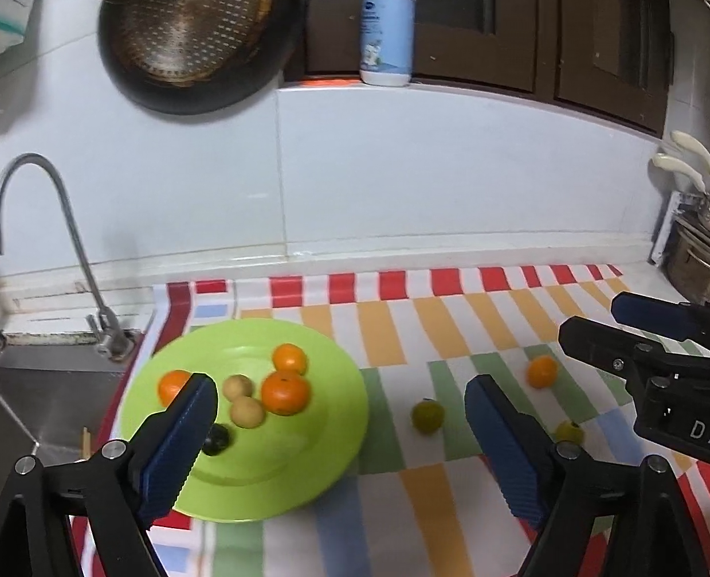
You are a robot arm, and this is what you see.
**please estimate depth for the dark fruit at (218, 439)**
Estimated at 9.4in.

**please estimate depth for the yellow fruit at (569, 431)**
Estimated at 9.6in.

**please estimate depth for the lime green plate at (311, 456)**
Estimated at 9.7in.

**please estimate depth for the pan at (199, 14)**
Estimated at 8.9in.

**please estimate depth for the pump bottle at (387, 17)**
Estimated at 11.7in.

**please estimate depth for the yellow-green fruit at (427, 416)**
Estimated at 10.7in.

